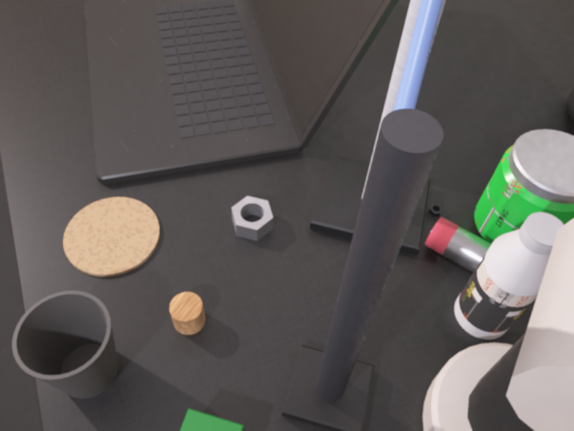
(1) From the camera, how far is the bottle located at (507, 278), in millimeters?
Solution: 419 mm
(2) What distance separates the point at (435, 207) from the camera, in millimeters?
Solution: 581 mm
(3) Estimate depth: the nut located at (436, 207). Give it in millimeters.
Solution: 581 mm
(4) whats closer to the camera the cup located at (67, 343) or the point at (321, 21)
Solution: the cup located at (67, 343)
(5) What is the distance between the camera and the point at (1, 351), in millimeters?
Solution: 1230 mm
(6) Between the point at (60, 365) and the point at (205, 137), what's closest to the camera?
Solution: the point at (60, 365)
